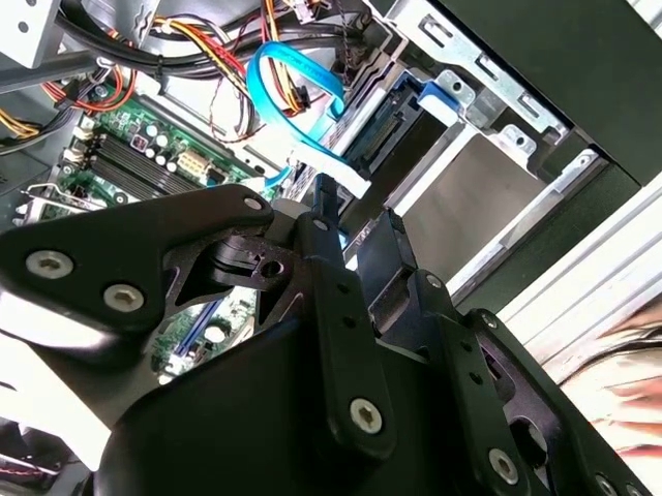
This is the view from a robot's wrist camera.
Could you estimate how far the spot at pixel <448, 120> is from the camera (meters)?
0.159

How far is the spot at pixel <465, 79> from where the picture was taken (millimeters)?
158

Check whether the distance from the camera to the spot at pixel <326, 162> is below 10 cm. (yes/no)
no

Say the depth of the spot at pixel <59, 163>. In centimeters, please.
32.5

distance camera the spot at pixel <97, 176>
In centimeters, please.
32.5

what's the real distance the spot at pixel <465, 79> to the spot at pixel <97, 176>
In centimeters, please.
29.1

